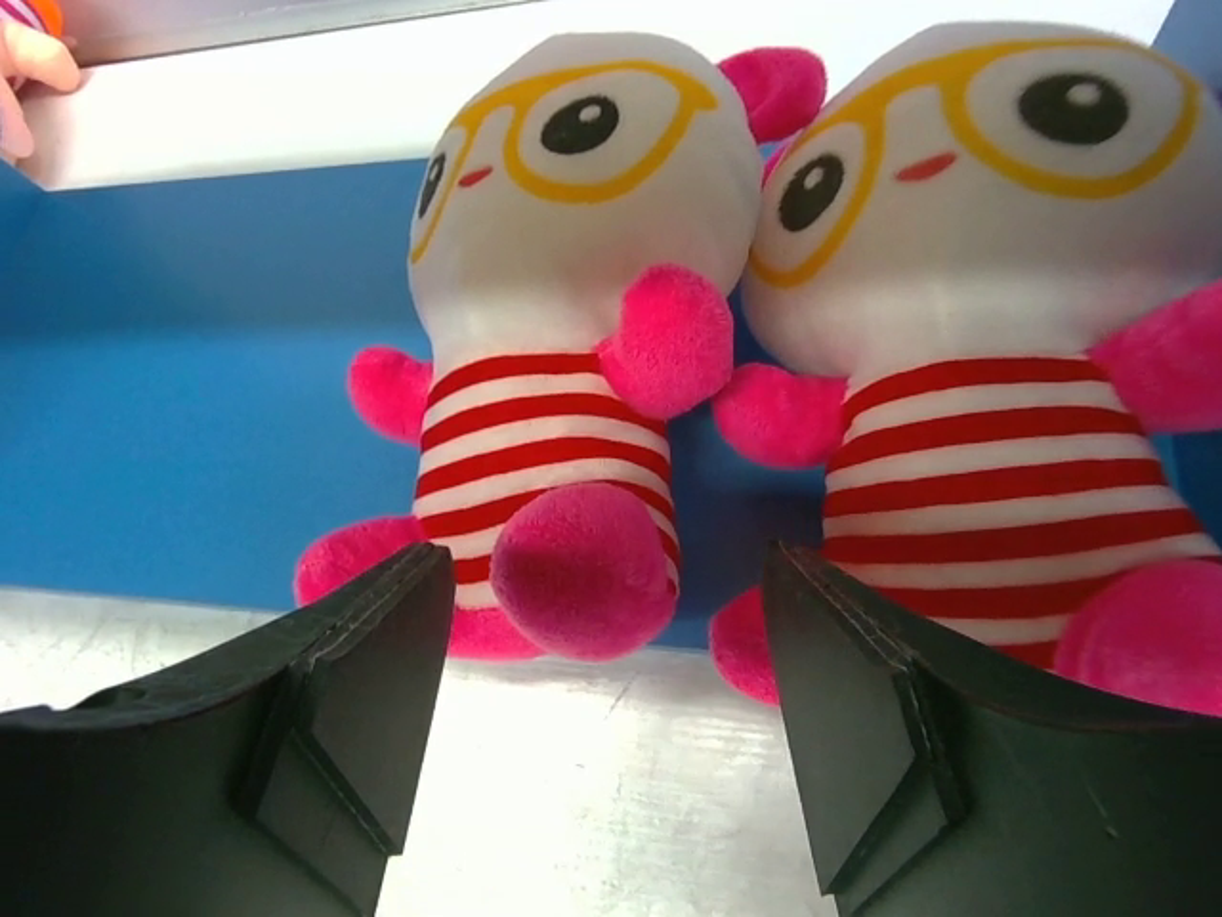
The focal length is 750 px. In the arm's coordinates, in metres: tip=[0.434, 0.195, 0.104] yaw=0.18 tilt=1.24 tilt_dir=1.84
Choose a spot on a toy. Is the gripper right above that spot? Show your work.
Toy: at (587, 209)
Where the gripper would land: (599, 556)
Gap right in the image ~ -0.004 m
Gap up in the image ~ 0.089 m
Image right, in the arm's axes = (cos(yaw), sin(yaw)) = (cos(0.18), sin(0.18)) = (0.984, 0.179)
Image up, in the arm's axes = (-sin(yaw), cos(yaw)) = (-0.179, 0.984)
Move = gap right * image right + gap up * image up = -0.004 * (0.984, 0.179) + 0.089 * (-0.179, 0.984) = (-0.020, 0.087) m
Goal = tip + move = (0.434, 0.195) + (-0.020, 0.087) = (0.414, 0.282) m
Distance to move = sqrt((-0.020)**2 + 0.087**2) = 0.089 m
Lined up (within 0.02 m)? 0.089 >= 0.02, so no
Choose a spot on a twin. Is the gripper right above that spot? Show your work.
Twin: at (974, 247)
Where the gripper would land: (599, 556)
Gap right in the image ~ 0.085 m
Gap up in the image ~ 0.071 m
Image right, in the arm's axes = (cos(yaw), sin(yaw)) = (cos(0.18), sin(0.18)) = (0.984, 0.179)
Image up, in the arm's axes = (-sin(yaw), cos(yaw)) = (-0.179, 0.984)
Move = gap right * image right + gap up * image up = 0.085 * (0.984, 0.179) + 0.071 * (-0.179, 0.984) = (0.071, 0.085) m
Goal = tip + move = (0.434, 0.195) + (0.071, 0.085) = (0.505, 0.280) m
Distance to move = sqrt(0.071**2 + 0.085**2) = 0.111 m
Lined up (within 0.02 m)? 0.111 >= 0.02, so no
